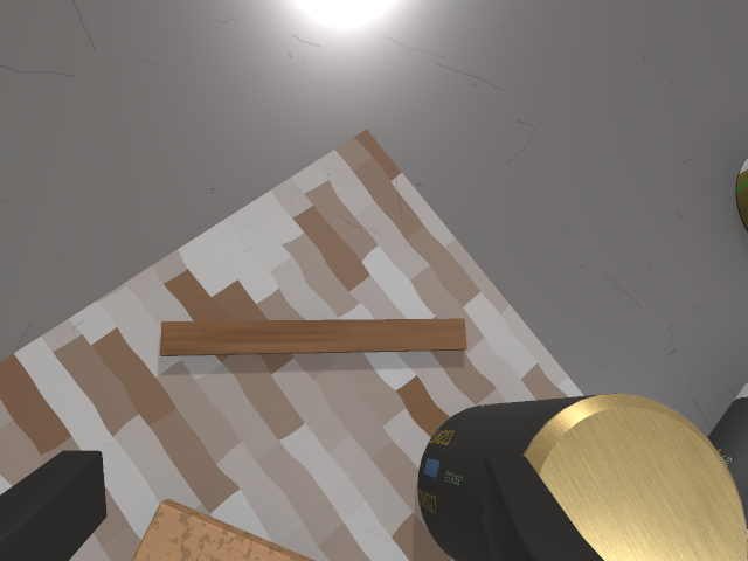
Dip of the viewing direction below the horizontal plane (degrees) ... 72
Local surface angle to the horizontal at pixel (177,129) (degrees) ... 0
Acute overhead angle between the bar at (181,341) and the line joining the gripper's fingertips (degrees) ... 3
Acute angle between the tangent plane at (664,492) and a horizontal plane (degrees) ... 0
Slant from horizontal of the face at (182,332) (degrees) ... 0
